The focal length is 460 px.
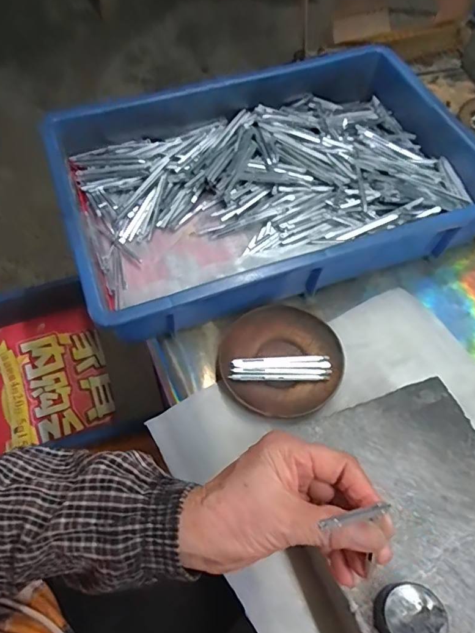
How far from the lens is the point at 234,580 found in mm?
335

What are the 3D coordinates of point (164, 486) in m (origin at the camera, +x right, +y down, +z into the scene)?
(-0.045, 0.103, 0.266)

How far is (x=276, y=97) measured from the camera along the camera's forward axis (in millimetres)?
588

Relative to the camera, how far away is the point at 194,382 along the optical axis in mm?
441

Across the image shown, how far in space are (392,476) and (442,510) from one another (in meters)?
0.039

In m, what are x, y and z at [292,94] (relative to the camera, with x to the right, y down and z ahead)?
(0.065, -0.270, 0.592)

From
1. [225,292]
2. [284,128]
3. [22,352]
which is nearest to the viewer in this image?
[225,292]

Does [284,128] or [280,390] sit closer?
[280,390]

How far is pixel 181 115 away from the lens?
0.551 meters

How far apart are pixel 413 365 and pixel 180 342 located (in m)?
0.228

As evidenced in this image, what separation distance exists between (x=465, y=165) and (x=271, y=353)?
0.292 m

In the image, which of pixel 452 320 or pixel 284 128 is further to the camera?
pixel 284 128

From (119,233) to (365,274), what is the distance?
272mm

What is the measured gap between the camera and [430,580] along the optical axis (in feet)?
1.002

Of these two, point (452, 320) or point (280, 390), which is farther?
point (452, 320)

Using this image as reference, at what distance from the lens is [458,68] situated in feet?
2.297

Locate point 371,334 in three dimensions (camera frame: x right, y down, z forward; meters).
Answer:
(0.133, 0.019, 0.473)

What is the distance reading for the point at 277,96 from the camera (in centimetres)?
58.6

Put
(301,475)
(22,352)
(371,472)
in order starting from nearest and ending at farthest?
(301,475)
(371,472)
(22,352)

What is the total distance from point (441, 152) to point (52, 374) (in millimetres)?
617

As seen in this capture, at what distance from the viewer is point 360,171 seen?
1.751 feet

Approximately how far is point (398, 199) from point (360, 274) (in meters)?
0.087

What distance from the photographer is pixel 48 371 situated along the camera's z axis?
0.724m
